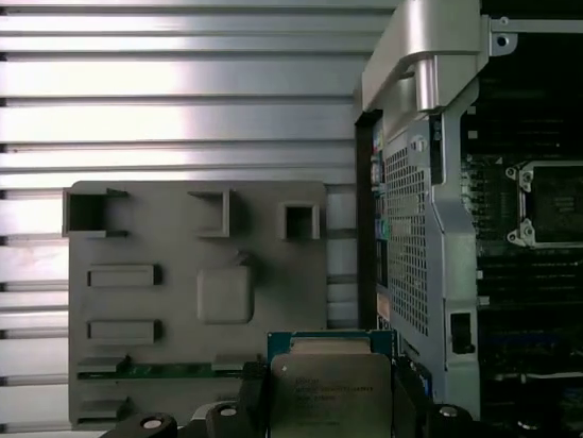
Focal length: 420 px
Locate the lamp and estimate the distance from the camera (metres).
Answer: I can't see the lamp here.
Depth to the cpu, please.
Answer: Looks like 0.147 m.
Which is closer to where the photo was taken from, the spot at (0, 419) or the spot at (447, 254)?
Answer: the spot at (447, 254)
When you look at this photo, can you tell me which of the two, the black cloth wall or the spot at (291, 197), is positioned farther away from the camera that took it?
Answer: I'd need a view that shows the black cloth wall, and this one doesn't.
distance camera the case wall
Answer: Its depth is about 0.242 m.
